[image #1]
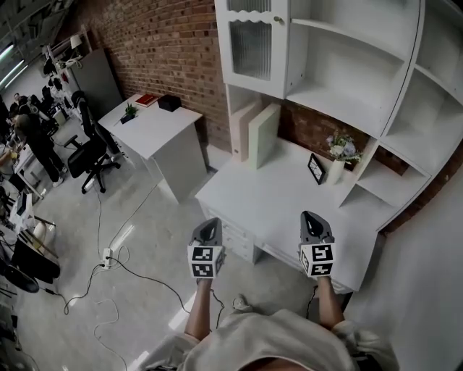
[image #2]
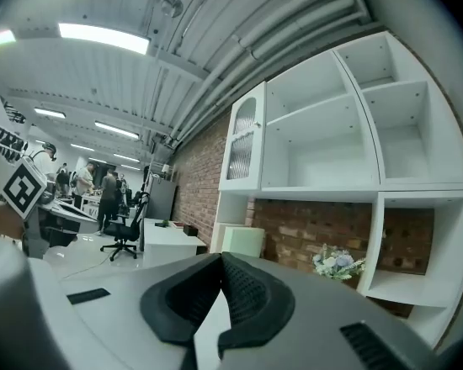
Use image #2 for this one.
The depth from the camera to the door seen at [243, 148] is 0.66 m.
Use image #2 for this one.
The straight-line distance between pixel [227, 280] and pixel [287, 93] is 0.92 m.
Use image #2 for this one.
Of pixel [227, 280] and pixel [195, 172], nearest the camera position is pixel [227, 280].
